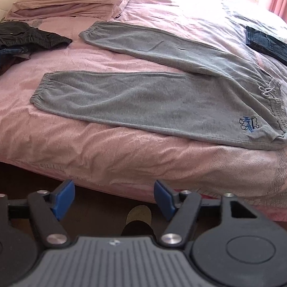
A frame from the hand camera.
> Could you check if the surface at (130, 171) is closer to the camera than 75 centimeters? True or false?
True.
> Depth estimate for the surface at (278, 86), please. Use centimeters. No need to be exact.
62 centimeters.
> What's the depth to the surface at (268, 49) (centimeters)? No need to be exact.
75 centimeters.
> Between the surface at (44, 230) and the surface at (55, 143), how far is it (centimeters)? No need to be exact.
46 centimeters.
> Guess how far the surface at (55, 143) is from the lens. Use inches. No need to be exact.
19 inches.
